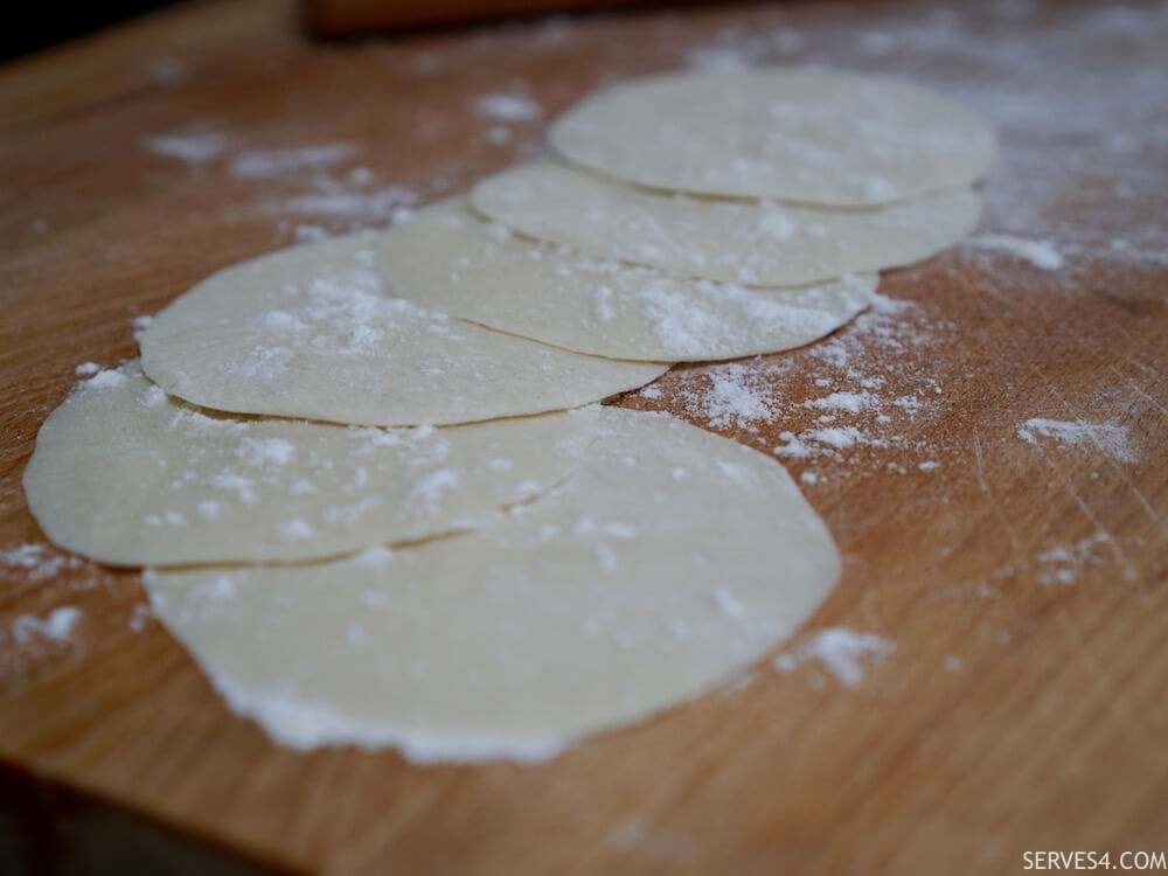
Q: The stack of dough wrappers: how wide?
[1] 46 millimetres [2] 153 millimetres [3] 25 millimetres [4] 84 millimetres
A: [4]
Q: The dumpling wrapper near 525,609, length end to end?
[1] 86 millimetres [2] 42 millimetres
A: [1]
